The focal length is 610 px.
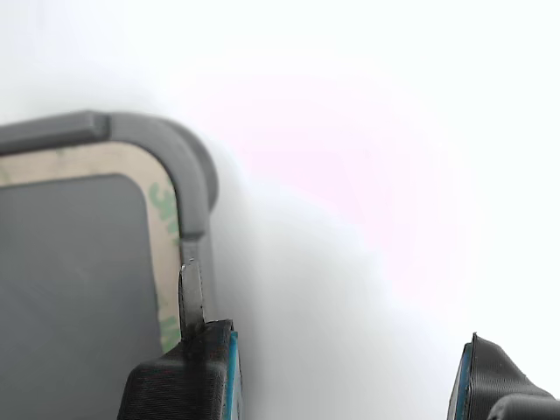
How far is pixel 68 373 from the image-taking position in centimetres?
21.6

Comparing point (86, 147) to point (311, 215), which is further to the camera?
point (311, 215)

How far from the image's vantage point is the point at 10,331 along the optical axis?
0.702 ft

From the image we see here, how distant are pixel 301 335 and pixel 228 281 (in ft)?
0.133

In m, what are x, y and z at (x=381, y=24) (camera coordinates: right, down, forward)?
(0.039, -0.086, 0.244)

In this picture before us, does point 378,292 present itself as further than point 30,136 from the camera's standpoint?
Yes

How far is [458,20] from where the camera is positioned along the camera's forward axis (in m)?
0.245

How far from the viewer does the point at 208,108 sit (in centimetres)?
24.9

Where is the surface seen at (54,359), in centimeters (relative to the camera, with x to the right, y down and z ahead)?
(-9.3, 5.3, 21.6)

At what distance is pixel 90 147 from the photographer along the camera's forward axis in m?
0.197

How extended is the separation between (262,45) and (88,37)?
0.078 meters

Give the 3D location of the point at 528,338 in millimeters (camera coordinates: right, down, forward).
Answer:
(117, 56, 270)

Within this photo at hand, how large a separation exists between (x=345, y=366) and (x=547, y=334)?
104mm

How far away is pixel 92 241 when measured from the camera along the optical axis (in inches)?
8.18

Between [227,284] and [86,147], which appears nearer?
[86,147]

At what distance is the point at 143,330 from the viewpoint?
213mm

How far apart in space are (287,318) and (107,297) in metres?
0.086

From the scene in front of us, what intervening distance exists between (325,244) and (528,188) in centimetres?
9.8

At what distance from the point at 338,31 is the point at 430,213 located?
8.9 centimetres

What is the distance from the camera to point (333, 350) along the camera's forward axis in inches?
10.54

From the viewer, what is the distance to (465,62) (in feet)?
0.815
